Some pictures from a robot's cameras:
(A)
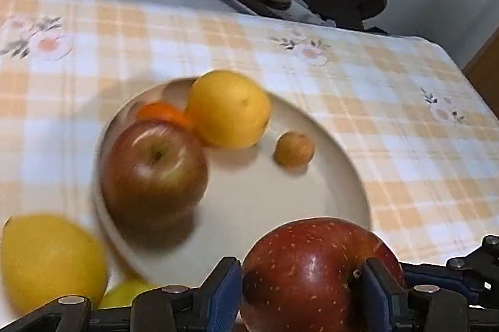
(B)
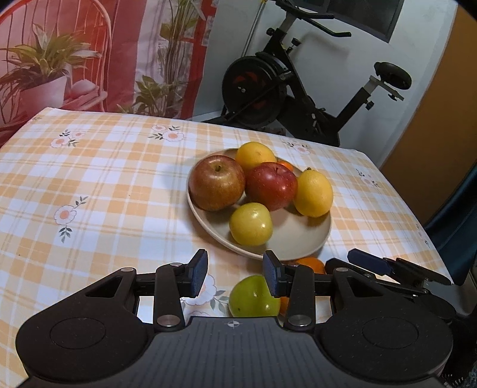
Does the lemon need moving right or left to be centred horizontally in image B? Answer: left
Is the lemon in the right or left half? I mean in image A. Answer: left
